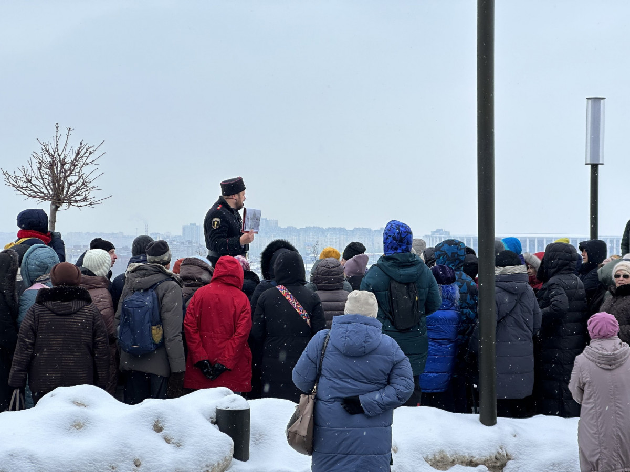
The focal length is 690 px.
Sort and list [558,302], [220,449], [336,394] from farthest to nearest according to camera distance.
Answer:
[558,302], [220,449], [336,394]

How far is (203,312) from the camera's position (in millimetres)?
6195

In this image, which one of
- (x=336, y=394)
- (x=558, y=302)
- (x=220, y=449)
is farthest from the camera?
(x=558, y=302)

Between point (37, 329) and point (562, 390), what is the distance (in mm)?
4855

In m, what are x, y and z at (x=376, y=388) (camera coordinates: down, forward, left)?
(0.96, 4.32, -0.38)

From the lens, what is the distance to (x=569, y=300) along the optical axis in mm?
6555

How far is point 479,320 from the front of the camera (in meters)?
6.05

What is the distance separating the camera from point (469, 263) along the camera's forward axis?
720 cm

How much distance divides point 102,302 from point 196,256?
3.33ft

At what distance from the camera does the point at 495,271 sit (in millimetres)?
6453

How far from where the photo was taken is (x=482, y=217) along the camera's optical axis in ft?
19.9

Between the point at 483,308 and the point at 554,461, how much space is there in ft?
4.74

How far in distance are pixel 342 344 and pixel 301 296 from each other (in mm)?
1860

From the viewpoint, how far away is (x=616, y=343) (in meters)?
5.38

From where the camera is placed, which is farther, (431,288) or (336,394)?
(431,288)

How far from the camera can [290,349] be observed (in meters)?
6.15

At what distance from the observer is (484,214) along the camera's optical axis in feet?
19.9

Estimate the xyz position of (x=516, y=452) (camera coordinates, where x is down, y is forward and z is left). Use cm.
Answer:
(189, 599, -176)

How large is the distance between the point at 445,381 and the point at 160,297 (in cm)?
278

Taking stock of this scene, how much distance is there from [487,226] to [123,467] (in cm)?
355

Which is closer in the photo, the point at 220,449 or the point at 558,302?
the point at 220,449

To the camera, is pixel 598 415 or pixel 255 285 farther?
pixel 255 285

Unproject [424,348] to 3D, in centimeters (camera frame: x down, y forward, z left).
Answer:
(100, 612, -98)
